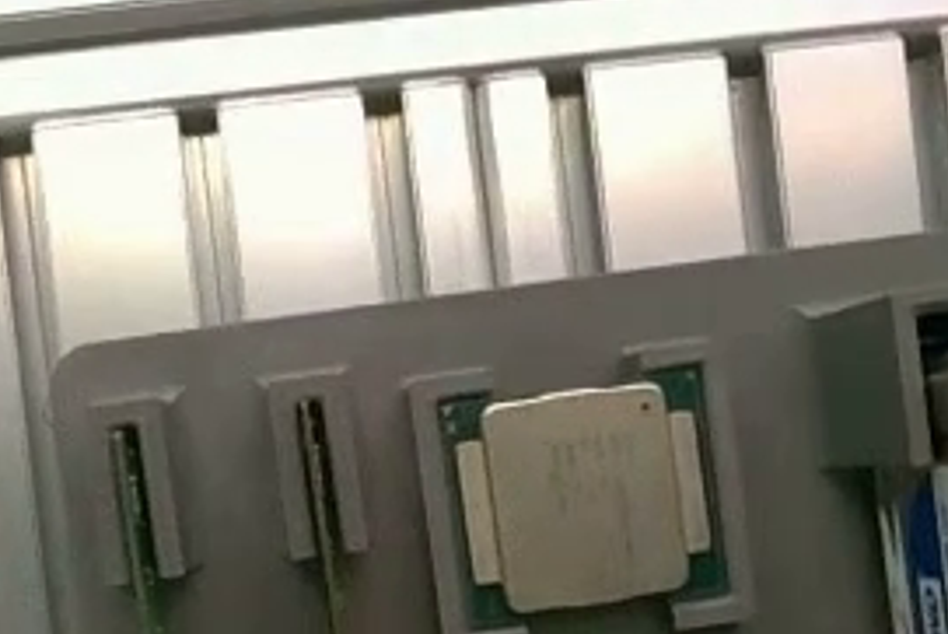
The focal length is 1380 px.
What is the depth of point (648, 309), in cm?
29.3
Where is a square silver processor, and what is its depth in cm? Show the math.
Location: (585, 492)
Edges: (573, 395), (599, 603)
Apparent size = √((599 - 573)² + (603 - 395)²) = 210 px
True size ≈ 4.2 cm
Depth = focal length · true size / apparent size = 1380 · 4.2 / 210 = 27.6 cm
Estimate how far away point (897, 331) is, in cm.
25.6
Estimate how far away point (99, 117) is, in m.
0.296
